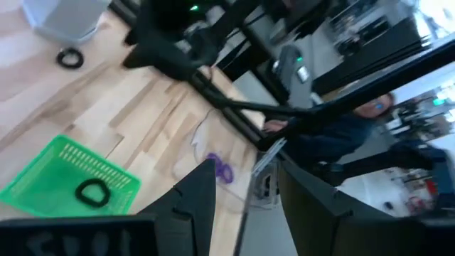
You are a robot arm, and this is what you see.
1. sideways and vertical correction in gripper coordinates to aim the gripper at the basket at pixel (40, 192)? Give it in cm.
Left by 31.3 centimeters and down by 16.2 centimeters
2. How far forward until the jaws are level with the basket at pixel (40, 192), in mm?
~210 millimeters
